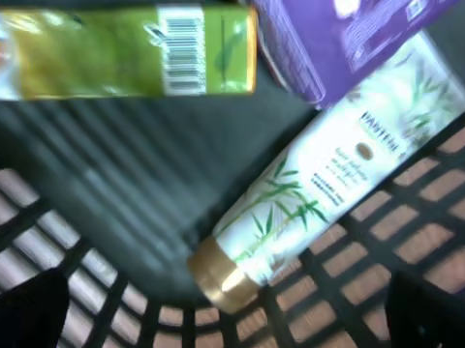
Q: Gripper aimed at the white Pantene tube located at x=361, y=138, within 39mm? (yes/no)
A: No.
